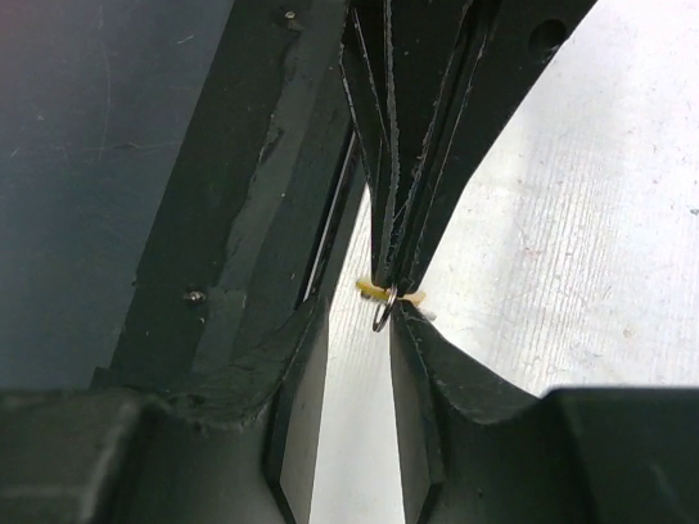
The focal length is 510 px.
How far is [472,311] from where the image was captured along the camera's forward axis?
0.339 meters

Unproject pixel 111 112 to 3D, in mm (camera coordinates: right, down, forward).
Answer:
(-205, -129, 437)

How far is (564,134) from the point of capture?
1.153ft

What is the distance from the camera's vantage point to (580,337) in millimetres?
321

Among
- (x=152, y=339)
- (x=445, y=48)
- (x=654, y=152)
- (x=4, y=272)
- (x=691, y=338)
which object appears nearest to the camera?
(x=445, y=48)

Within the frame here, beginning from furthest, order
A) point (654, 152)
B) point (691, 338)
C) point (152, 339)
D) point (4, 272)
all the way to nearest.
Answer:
point (4, 272), point (152, 339), point (654, 152), point (691, 338)

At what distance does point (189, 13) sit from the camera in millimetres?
443

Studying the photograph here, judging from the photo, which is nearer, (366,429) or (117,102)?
(366,429)

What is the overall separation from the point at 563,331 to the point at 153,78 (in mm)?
385

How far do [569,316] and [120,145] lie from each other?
37.6 centimetres

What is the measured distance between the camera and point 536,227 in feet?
1.121

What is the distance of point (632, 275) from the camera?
0.322 meters

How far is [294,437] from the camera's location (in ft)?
0.267

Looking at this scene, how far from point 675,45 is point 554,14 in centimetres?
33.1

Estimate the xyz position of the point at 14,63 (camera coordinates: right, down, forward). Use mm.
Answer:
(-311, -185, 472)

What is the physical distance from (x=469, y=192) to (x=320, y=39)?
0.179 metres

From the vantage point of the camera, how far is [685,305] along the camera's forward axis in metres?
0.311

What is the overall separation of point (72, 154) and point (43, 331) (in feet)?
0.492

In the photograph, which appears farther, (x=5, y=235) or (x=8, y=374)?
(x=5, y=235)

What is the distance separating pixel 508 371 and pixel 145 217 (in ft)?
0.972

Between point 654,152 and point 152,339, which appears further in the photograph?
point 152,339

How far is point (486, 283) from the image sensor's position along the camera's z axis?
34.1 cm

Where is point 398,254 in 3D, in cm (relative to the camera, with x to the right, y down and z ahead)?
(1.4, -0.2, 14.2)
